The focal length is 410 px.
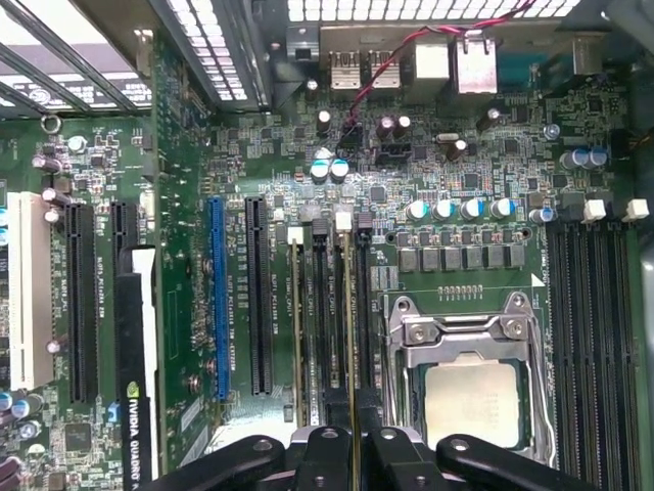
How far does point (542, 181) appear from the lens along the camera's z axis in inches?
7.73

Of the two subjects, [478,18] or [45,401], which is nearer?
[478,18]

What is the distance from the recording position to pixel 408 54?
0.174m

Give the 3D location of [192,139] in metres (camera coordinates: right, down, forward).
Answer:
(-0.051, -0.042, 0.153)

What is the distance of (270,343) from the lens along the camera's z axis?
0.618 ft

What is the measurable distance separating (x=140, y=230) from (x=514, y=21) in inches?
7.32

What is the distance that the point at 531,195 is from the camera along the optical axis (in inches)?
7.64

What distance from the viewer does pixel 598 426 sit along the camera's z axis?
191 mm

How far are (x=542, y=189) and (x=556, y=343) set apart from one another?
0.074 meters

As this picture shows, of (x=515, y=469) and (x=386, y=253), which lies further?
(x=386, y=253)

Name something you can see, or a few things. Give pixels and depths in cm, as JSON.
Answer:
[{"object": "CPU socket", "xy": [471, 394], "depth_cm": 18.5}]

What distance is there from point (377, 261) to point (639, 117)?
0.145m

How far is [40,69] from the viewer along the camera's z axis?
14.9cm

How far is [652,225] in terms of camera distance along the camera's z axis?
19.2 centimetres

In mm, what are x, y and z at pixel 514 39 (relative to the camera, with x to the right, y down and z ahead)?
(81, -91, 172)

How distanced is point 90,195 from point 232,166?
6.8 centimetres

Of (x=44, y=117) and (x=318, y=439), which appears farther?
(x=44, y=117)

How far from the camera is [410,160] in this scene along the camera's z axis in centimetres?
19.5
